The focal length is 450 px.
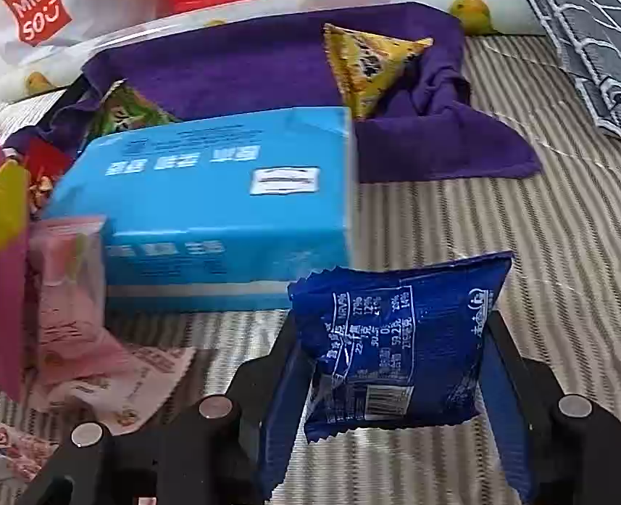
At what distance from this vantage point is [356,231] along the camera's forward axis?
0.18 meters

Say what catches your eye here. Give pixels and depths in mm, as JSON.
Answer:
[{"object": "dark blue snack packet", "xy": [401, 344], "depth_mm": 103}, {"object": "purple towel", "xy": [271, 68], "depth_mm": 370}, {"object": "light blue box", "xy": [213, 199], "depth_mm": 177}]

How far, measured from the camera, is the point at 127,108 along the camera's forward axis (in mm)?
276

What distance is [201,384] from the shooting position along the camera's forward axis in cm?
18.6

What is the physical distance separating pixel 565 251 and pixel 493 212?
0.05 metres

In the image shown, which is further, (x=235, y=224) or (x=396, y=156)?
(x=396, y=156)

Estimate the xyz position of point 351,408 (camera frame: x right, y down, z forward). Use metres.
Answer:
(0.010, 0.043, 0.118)

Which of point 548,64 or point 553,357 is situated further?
point 548,64

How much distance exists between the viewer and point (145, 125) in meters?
0.28

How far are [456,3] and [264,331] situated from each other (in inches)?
13.49

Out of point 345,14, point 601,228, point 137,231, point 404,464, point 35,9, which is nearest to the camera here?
point 404,464

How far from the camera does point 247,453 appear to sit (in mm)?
76

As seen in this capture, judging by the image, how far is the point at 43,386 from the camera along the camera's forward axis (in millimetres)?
176

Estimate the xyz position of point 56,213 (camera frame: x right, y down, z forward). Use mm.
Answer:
(-125, -15, 191)

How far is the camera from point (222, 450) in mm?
77

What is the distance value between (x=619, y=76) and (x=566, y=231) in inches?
5.47

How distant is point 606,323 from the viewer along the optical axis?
0.548ft

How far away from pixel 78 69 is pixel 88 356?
401 mm
